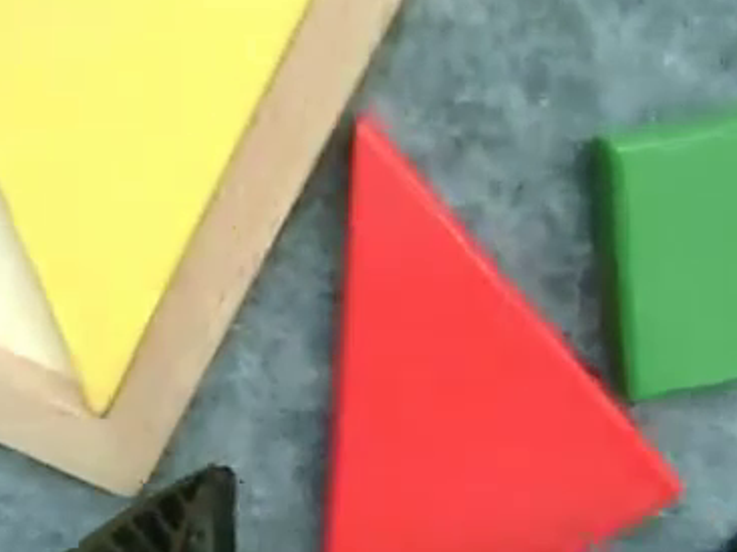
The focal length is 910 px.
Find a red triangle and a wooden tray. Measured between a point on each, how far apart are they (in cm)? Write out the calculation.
Red triangle: at (452, 426), depth ≈ 11.8 cm
Wooden tray: at (250, 244), depth ≈ 11.5 cm
Offset across the image ≈ 3.5 cm
Depth offset = 11.8 − 11.5 = 0.3 cm
Straight-line distance = √(offset across the image² + depth offset²) = √(3.5² + 0.3²) = 3.5 cm
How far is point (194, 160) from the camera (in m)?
0.111
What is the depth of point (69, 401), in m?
0.124
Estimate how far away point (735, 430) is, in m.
0.131
